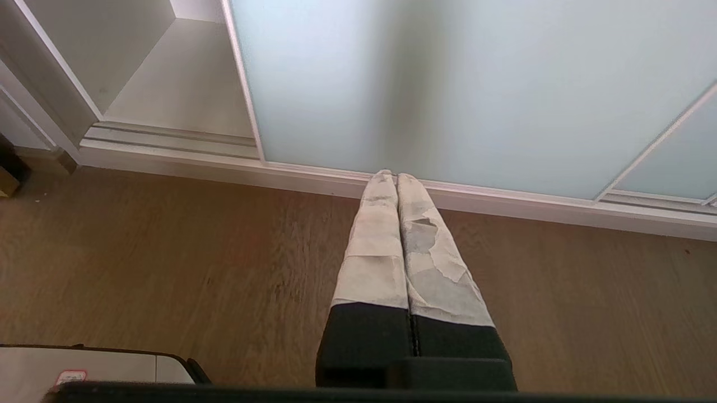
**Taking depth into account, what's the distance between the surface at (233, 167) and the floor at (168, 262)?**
about 0.255 m

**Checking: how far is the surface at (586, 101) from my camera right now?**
about 0.628 m

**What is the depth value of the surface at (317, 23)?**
about 0.562 m

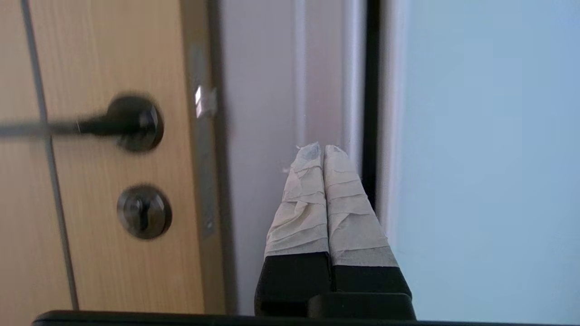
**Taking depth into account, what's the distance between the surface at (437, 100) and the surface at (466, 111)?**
about 0.035 m

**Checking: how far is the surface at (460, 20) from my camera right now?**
about 0.322 m

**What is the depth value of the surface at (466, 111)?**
about 0.336 m

